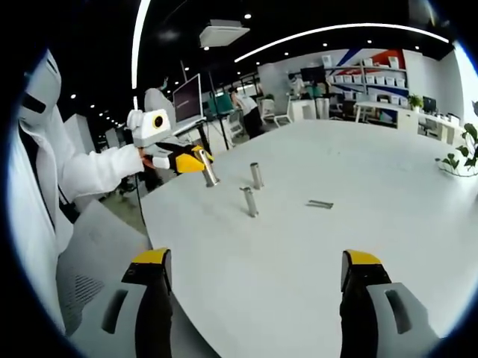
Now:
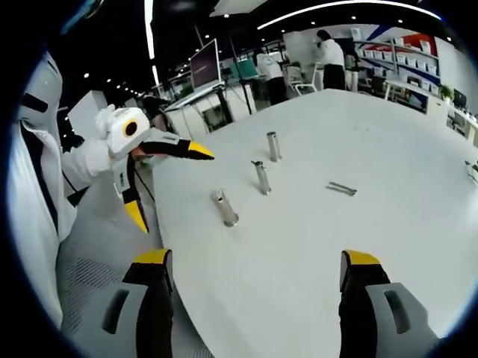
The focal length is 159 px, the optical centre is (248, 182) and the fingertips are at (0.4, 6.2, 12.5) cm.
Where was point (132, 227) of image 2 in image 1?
[126, 249]
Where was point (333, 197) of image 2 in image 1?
[314, 213]
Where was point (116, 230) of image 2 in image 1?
[111, 251]
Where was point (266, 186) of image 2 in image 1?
[254, 210]
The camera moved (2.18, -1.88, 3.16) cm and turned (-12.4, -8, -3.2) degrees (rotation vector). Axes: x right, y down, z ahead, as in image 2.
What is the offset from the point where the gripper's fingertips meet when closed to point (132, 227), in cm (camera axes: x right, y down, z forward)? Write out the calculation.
Match in image 1: (126, 249)
Lens distortion: too large to triangulate
Depth by eye ≈ 24.1 cm
Right of the camera ≈ -22.6 cm
Down from the camera ≈ 8.7 cm
Offset = (right, down, depth) − fingertips = (-22.6, 8.7, 24.1) − (0.4, 6.2, 12.5) = (-23.0, 2.5, 11.6) cm
Is that point where the fingertips would close? no
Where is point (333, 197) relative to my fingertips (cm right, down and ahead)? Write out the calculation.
Match in image 1: (314, 213)
Lens distortion: large, but it has little effect on this depth
With the camera's turn undone = (314, 213) rotated by (12.4, 8, 3.2) degrees = (339, 184)
Parallax in y = 184 − 197 = -13 px
Pixels from centre = 184 − 182 = 2 px
Depth = (focal length × move down − pixels from centre × move ahead) ÷ parallax = (159 × (-1.88) − 2 × 3.16) ÷ (-13) = (-298.92 − 6.32) ÷ (-13) = -305.24 ÷ (-13) = 23.5 cm
Right of the camera ≈ 14.2 cm
Down from the camera ≈ 2.4 cm
Offset = (right, down, depth) − fingertips = (14.2, 2.4, 23.5) − (0.4, 6.2, 12.5) = (13.8, -3.8, 11.0) cm
Is that point where the fingertips would close? no
